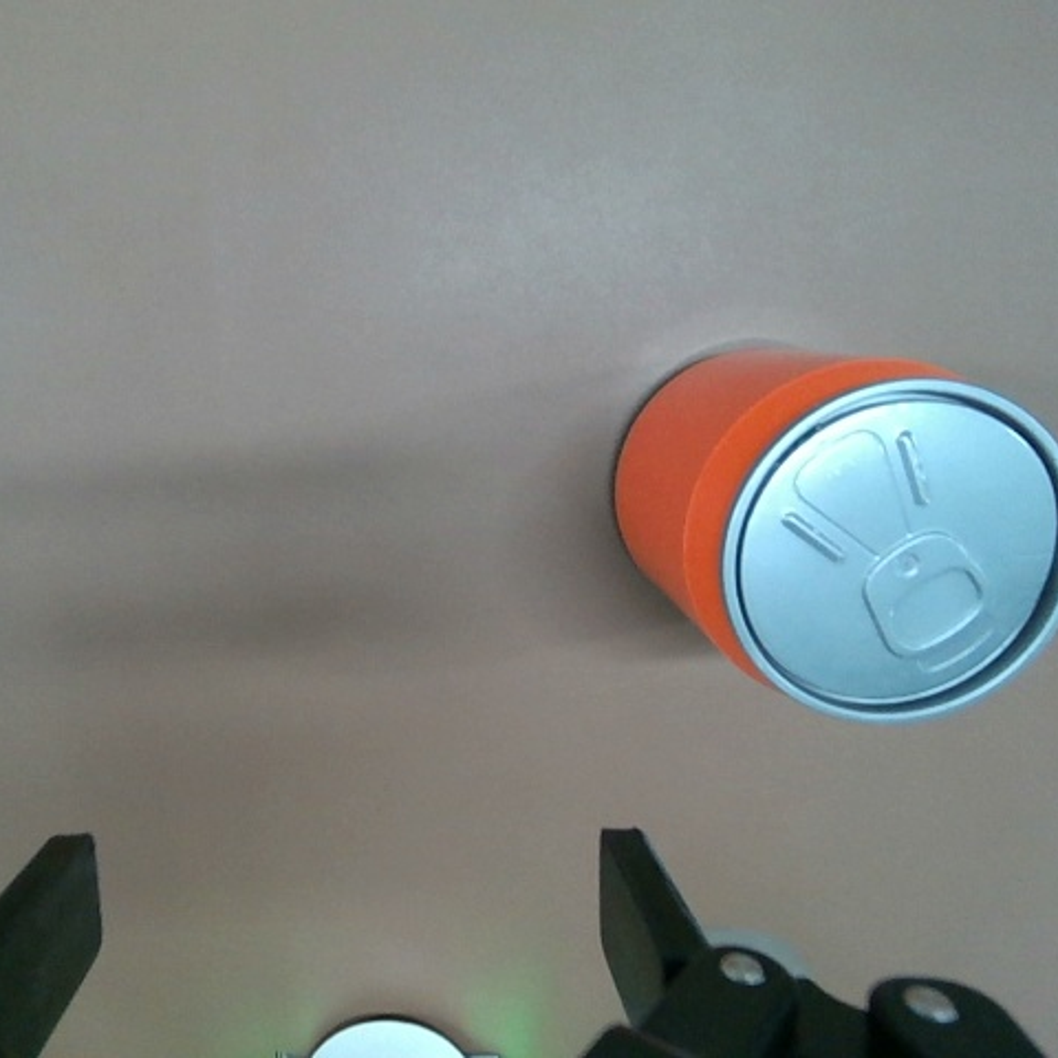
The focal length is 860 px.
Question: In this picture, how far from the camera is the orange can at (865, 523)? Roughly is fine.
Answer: 39 centimetres

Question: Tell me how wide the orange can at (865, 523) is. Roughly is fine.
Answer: 16 centimetres

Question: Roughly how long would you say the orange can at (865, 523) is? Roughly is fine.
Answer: 25 centimetres

